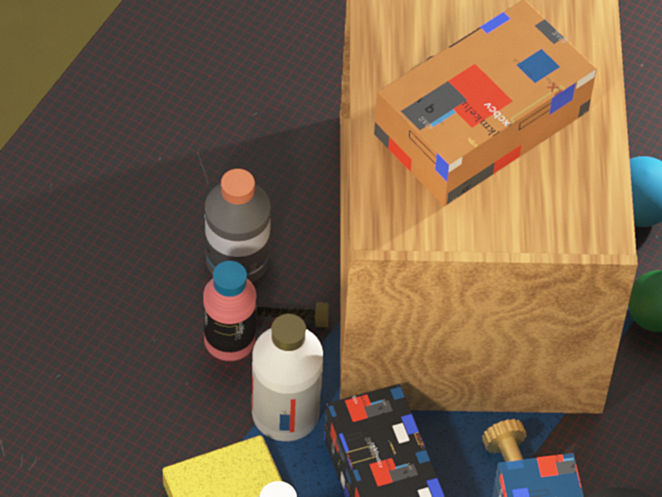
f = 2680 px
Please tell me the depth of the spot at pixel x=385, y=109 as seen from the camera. about 226 centimeters
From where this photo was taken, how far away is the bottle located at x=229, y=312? about 240 centimeters
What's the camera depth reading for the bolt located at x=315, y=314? about 248 centimeters
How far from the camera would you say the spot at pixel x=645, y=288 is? about 246 centimeters
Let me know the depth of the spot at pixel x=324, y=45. about 267 centimeters
